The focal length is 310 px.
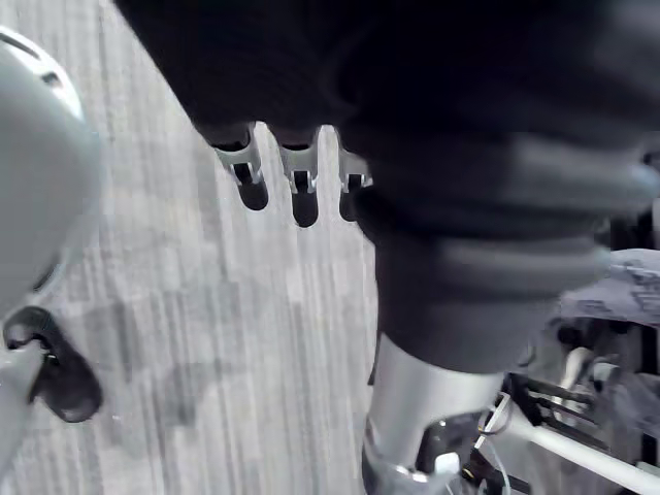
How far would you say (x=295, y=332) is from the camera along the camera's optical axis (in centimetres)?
66.4

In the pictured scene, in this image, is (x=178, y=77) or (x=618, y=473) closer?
(x=178, y=77)

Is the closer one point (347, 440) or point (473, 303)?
point (473, 303)

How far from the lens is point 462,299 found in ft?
0.29

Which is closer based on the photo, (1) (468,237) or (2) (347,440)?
(1) (468,237)

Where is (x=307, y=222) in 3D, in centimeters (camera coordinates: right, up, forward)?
(-2.1, 2.4, 21.4)

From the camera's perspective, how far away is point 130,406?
0.53 m

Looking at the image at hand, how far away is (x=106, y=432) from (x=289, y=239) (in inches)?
17.82

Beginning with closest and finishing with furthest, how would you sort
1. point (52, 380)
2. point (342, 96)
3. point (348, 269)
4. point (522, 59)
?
point (522, 59) → point (342, 96) → point (52, 380) → point (348, 269)

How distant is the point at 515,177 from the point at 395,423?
3.97 inches

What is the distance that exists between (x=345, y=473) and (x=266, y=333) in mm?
398

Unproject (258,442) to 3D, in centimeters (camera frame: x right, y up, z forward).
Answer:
(-16.4, -38.0, 64.0)

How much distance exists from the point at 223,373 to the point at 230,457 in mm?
170

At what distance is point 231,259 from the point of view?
59.5cm

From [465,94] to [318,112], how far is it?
0.124 feet

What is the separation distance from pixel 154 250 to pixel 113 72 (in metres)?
0.28

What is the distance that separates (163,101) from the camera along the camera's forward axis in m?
0.52

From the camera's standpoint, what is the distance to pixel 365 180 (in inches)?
6.55

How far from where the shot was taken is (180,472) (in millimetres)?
577

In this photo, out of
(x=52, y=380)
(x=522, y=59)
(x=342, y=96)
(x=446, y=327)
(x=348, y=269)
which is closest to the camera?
(x=522, y=59)

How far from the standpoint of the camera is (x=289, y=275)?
65.1cm

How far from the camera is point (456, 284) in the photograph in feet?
0.28

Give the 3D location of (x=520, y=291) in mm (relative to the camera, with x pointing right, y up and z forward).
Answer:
(49, -9, 85)
